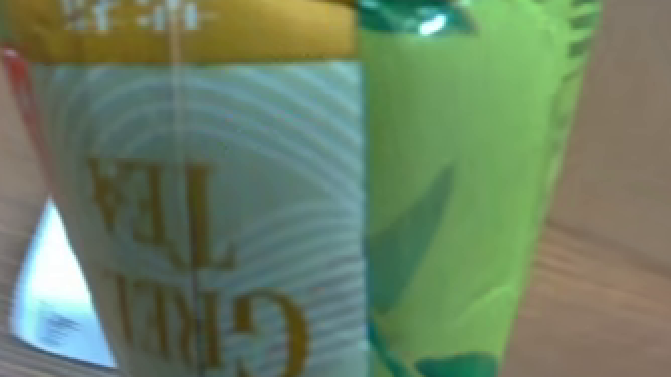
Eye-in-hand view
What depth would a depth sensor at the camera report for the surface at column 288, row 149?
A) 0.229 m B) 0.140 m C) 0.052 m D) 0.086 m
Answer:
C
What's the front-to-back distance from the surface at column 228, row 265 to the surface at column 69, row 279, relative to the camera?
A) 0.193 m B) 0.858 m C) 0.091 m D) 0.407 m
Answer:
A
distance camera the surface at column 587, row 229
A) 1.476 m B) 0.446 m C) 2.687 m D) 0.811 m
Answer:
B
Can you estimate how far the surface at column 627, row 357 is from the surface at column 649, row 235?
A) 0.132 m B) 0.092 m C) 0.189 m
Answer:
B
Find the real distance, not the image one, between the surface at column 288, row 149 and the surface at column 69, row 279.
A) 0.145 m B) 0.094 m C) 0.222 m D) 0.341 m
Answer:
C
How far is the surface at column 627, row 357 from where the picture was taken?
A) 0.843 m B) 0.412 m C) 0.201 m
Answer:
B
